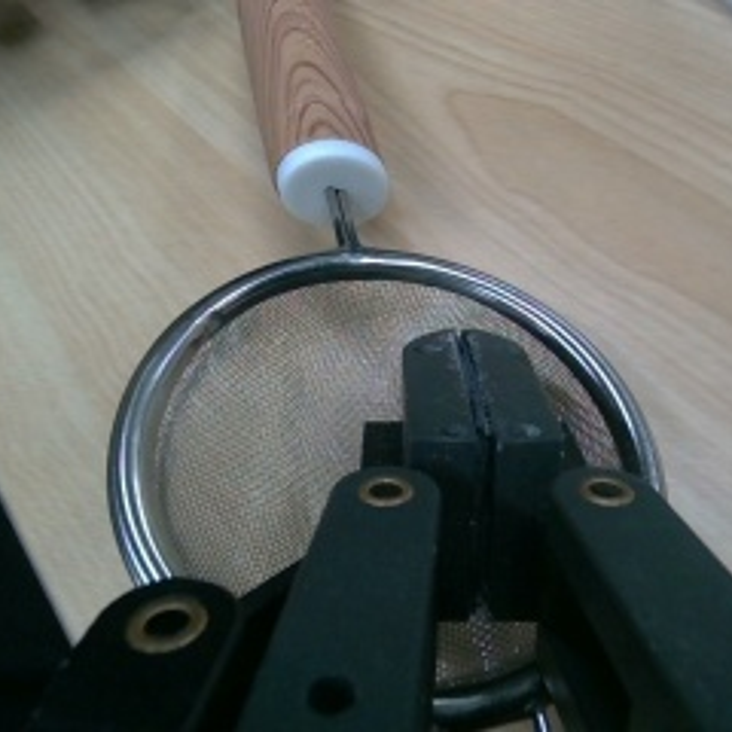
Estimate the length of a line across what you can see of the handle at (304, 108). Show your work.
Actual size ≈ 1.9 cm
Edges: (262, 123), (357, 91)
Size in the image = √((357 − 262)² + (123 − 91)²) = 100 px
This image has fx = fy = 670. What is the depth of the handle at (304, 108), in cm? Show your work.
Distance = focal length × actual size / size in the image = 670 × 1.9 / 100 = 12.7 cm
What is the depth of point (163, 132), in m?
0.168
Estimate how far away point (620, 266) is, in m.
0.121
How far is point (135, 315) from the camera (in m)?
0.141
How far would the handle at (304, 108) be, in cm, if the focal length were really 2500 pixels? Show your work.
Distance = focal length × actual size / size in the image = 2500 × 1.9 / 100 = 47.5 cm
